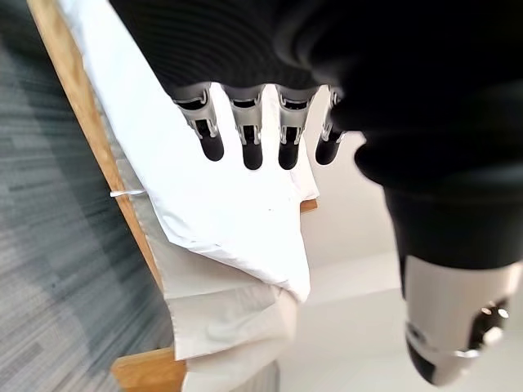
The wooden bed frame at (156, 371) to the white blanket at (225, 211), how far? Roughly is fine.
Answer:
about 53 cm
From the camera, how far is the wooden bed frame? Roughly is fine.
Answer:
about 71 cm
